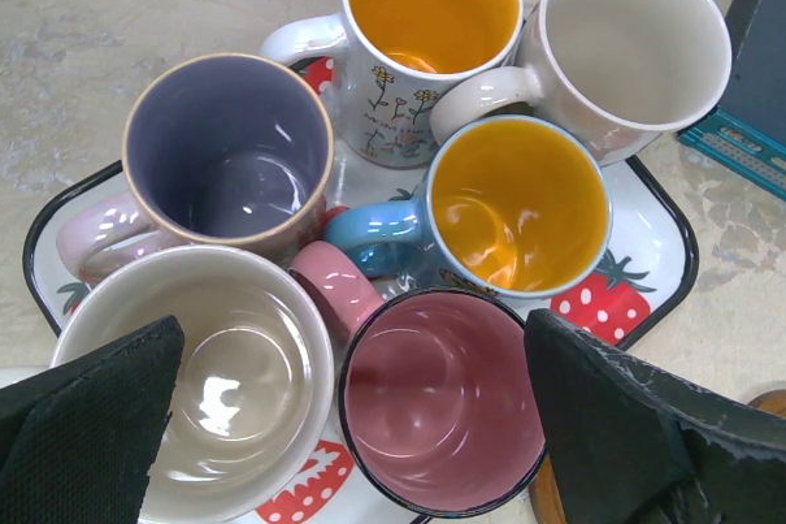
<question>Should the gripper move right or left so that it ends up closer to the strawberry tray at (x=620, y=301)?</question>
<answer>right</answer>
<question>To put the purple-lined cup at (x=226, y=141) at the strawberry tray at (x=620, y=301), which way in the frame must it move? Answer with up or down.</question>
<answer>down</answer>
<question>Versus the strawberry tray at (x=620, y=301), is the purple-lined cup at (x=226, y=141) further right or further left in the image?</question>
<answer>left</answer>
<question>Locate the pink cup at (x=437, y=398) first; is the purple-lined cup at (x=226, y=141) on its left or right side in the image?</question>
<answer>left</answer>
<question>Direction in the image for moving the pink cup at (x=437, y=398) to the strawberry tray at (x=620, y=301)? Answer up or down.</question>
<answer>up</answer>
